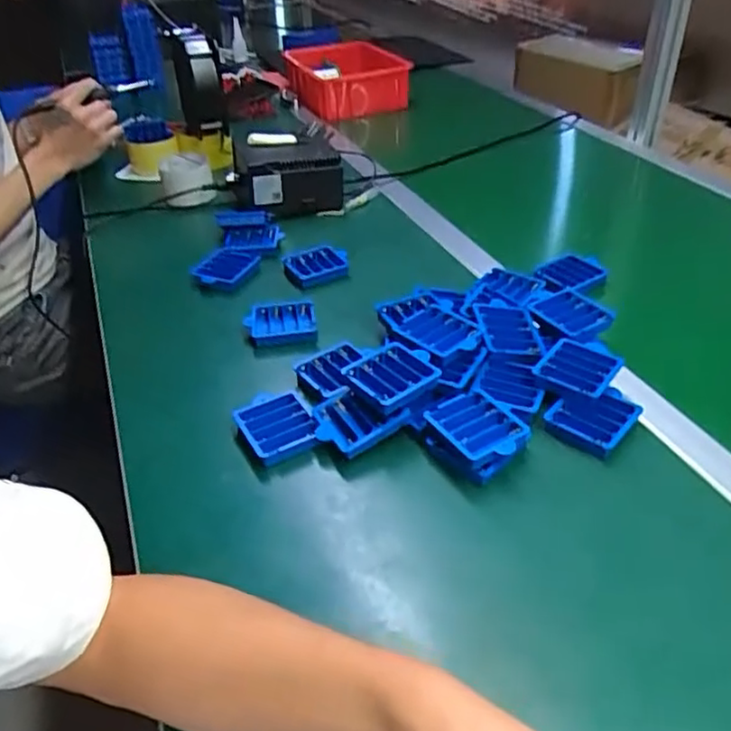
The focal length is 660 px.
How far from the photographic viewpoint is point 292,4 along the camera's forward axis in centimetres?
236.3

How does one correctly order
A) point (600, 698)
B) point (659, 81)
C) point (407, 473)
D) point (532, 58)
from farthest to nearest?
point (532, 58)
point (659, 81)
point (407, 473)
point (600, 698)

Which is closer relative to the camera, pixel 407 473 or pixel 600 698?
pixel 600 698

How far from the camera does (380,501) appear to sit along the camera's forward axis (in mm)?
537

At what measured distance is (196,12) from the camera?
159.2cm

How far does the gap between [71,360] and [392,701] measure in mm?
879

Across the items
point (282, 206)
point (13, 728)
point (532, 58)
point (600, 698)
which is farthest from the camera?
point (532, 58)

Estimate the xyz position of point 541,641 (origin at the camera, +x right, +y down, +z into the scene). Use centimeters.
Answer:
(12.1, 19.0, 45.1)

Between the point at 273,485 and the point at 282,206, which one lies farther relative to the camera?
the point at 282,206

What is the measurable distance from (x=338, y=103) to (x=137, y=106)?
1.296ft

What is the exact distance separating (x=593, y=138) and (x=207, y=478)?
0.98 metres

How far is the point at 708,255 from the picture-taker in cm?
109.0

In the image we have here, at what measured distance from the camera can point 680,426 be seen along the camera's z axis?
0.59 metres

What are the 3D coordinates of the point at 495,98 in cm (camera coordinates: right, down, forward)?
(28.4, -58.5, 143.7)

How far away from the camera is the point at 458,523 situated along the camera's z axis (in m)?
0.52

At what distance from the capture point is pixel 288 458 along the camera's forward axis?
22.51 inches

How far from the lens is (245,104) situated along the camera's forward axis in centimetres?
129.6

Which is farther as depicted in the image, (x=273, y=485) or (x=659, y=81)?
(x=659, y=81)

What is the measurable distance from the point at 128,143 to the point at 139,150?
0.02 metres

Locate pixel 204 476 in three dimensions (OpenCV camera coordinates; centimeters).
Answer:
(-13.8, 9.5, 56.0)

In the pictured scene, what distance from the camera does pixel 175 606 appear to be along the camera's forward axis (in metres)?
0.36

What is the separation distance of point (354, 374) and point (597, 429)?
22.0 centimetres

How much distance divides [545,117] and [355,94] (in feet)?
1.28
